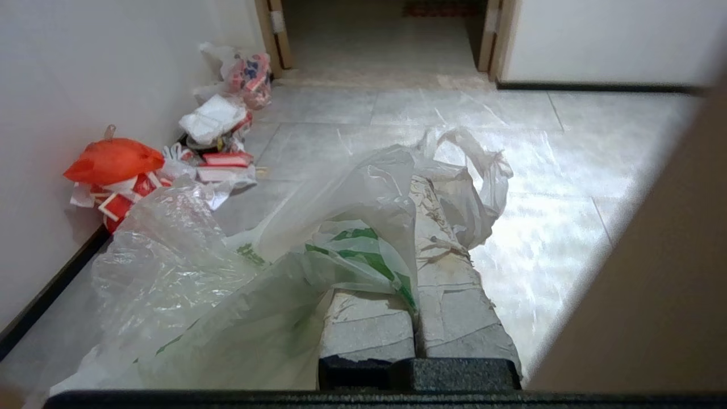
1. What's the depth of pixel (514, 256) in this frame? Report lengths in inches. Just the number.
41.2
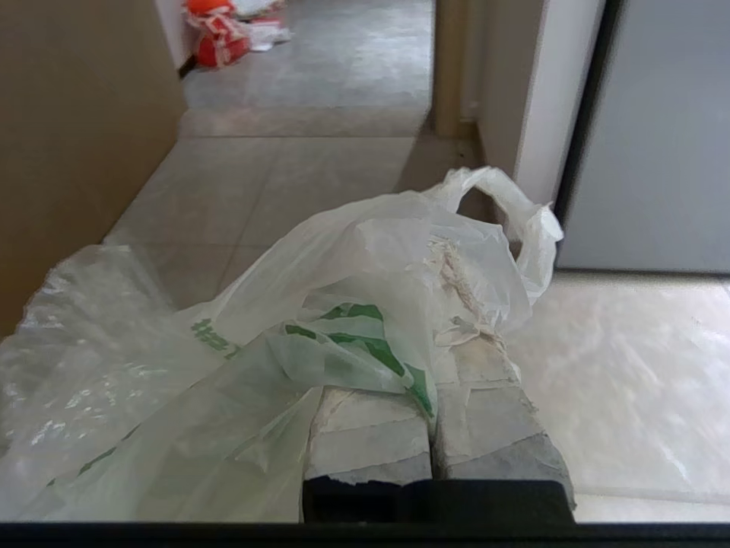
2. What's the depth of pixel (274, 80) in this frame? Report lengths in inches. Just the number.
85.1
